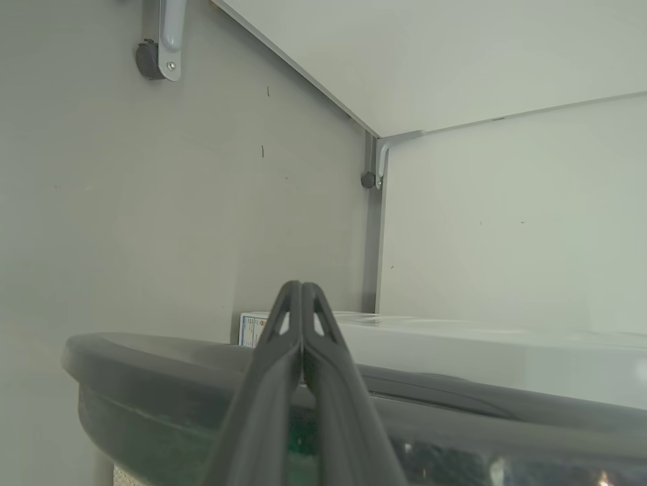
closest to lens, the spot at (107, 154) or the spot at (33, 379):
the spot at (33, 379)
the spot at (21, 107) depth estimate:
42 cm
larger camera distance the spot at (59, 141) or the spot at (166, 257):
the spot at (166, 257)
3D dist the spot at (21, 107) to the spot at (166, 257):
28 cm
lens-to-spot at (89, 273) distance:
46 cm
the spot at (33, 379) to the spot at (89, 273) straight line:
15 cm
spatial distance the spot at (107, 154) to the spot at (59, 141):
6 cm
